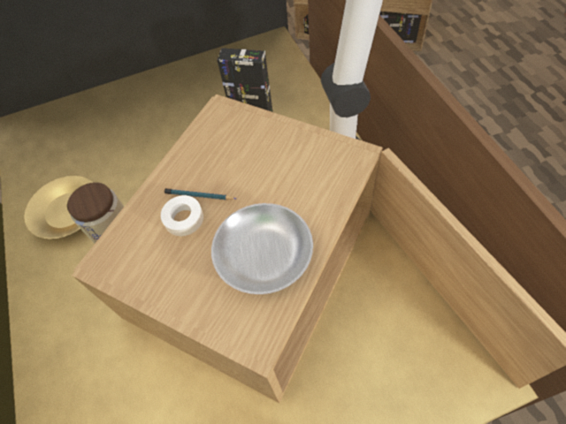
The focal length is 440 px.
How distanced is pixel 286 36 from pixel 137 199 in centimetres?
69.9

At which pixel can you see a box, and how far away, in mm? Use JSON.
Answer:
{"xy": [246, 77], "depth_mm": 895}

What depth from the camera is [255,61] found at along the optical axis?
86.0 centimetres

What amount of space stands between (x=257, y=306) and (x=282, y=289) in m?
0.040

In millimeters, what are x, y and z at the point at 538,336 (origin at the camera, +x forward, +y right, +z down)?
(574, 330, 162)

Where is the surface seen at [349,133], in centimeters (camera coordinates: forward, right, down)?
(85.3, 12.9, -15.1)

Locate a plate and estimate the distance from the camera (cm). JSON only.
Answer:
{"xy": [52, 208], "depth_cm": 92.9}

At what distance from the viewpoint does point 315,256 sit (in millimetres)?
623

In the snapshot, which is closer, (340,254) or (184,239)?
(184,239)

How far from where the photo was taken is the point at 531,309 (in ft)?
1.838

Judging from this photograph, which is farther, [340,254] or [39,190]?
[39,190]

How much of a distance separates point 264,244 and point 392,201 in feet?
0.851

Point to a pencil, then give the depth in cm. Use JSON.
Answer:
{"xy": [197, 194], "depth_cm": 68.5}

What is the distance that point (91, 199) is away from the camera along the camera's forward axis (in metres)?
0.794

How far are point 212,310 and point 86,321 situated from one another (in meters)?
0.335

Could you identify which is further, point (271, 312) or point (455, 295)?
point (455, 295)

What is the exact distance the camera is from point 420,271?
79.7 centimetres

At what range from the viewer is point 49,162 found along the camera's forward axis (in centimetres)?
100.5

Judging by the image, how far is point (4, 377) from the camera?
102.5 cm

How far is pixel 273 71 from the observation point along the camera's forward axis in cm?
111.1

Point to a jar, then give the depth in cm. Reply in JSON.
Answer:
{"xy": [94, 208], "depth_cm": 78.2}
